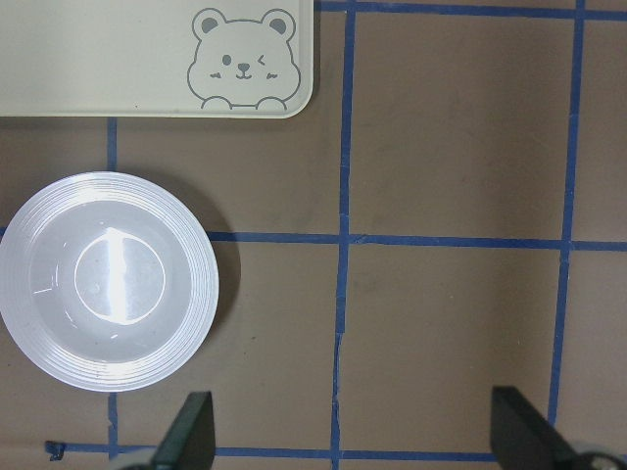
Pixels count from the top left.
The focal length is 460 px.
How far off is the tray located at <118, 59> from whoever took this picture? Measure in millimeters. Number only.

468

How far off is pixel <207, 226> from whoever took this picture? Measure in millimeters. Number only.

487

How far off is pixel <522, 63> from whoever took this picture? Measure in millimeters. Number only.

475

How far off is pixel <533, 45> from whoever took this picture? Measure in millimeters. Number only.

473

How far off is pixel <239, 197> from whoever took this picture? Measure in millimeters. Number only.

484

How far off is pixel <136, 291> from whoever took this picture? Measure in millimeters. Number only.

487

